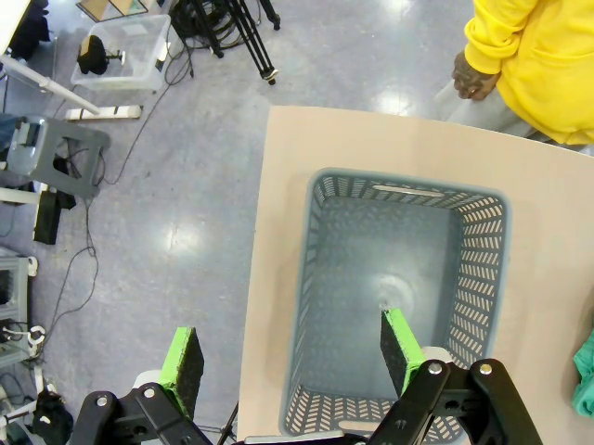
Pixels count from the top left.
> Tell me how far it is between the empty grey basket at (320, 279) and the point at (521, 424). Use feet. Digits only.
1.3
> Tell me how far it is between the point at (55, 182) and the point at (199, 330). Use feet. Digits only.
3.0
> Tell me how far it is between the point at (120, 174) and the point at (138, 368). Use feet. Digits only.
3.1
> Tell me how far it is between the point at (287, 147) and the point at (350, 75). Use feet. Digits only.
3.5
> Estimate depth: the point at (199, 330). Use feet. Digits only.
4.5
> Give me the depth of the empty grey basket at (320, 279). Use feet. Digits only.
1.5
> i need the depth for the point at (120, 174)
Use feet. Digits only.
4.8
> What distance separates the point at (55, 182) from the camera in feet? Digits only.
3.9
